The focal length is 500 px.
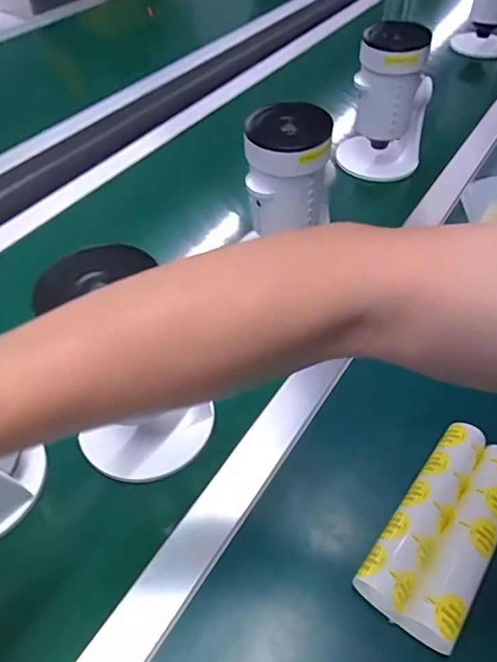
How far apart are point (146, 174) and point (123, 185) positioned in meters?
0.066

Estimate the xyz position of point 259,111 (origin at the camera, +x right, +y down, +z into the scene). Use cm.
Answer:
(1.1, -21.7, 49.5)

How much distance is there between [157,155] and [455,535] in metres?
0.943

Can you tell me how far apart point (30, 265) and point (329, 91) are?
757mm

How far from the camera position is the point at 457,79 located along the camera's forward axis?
0.967m

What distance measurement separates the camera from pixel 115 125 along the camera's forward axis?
3.737 feet

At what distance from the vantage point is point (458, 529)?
360 millimetres

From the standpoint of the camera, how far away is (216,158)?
105.5 cm

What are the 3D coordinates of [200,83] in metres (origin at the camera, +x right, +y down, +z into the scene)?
(-0.102, -0.530, 1.074)

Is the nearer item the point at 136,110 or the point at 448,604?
the point at 448,604

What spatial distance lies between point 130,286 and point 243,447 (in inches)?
16.78

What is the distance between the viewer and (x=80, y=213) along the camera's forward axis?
1.176 meters

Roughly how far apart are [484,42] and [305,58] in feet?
1.196

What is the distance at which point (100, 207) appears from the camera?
1164 mm

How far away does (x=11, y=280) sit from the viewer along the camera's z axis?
1136 mm

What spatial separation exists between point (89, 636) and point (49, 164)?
1.014 meters

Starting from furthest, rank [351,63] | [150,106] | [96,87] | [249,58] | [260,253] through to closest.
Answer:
[96,87] > [150,106] > [249,58] > [351,63] > [260,253]

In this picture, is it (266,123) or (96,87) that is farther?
(96,87)

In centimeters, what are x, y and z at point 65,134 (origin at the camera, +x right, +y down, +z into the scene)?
(-41.0, -44.2, 112.9)

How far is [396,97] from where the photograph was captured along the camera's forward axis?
0.633m

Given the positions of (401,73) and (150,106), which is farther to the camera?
(150,106)

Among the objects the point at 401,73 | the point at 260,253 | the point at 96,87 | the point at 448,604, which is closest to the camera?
the point at 260,253

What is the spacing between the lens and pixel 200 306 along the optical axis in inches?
7.58
